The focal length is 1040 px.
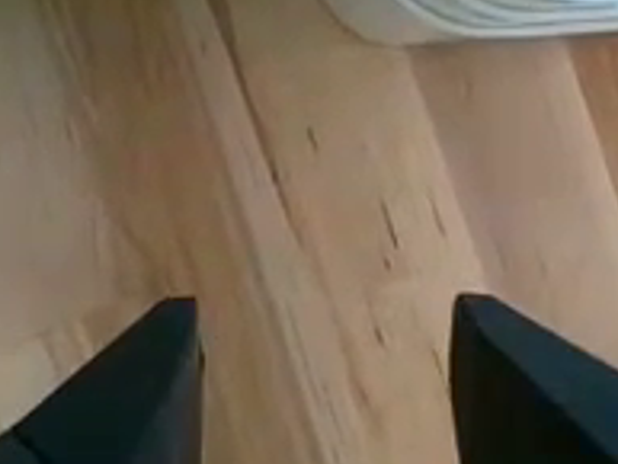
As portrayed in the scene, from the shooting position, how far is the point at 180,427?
3.25 inches

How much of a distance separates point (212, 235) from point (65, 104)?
0.170 ft

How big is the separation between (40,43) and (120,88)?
24 mm

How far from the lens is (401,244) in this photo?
0.942 ft

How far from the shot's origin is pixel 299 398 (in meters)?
0.28

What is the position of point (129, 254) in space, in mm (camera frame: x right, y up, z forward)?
(-47, -6, 272)

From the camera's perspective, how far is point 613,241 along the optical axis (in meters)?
0.30

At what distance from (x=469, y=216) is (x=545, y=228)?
0.02 meters

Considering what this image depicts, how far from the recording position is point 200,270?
27.6cm

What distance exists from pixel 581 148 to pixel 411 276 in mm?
60

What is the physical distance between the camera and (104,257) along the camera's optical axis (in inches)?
10.66

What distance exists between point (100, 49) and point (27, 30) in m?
0.02

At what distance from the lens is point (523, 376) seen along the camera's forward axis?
0.09 m

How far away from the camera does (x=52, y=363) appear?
27.0cm

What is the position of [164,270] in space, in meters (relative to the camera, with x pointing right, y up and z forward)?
(-0.038, -0.010, 0.274)

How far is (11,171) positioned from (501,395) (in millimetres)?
199

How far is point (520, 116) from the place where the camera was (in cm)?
29.2

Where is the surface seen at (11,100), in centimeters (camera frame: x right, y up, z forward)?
(-7.7, 3.4, 26.3)
